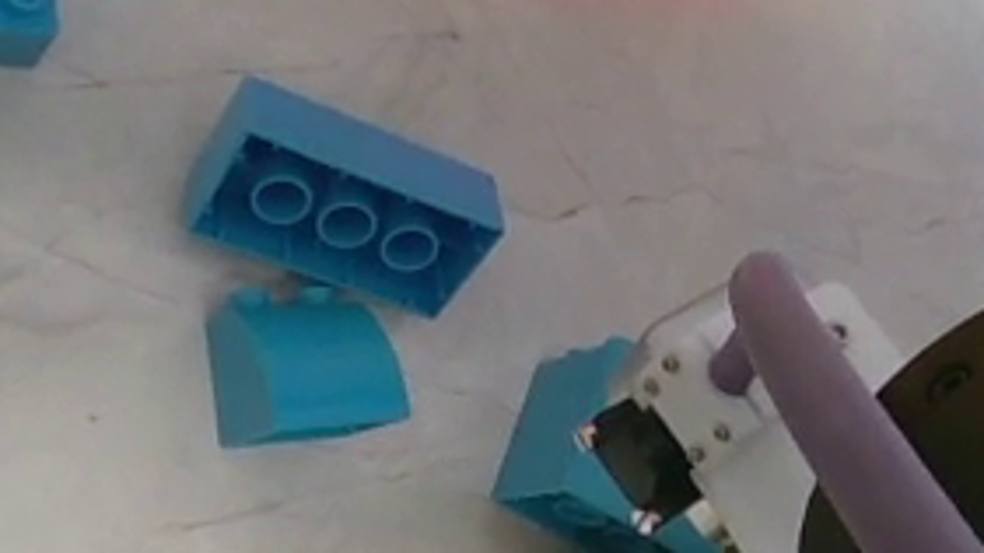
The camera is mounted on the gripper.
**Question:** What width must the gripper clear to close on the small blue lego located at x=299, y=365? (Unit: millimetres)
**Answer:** Maybe 40 millimetres.

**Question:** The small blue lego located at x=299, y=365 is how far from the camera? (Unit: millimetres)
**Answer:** Close to 285 millimetres.

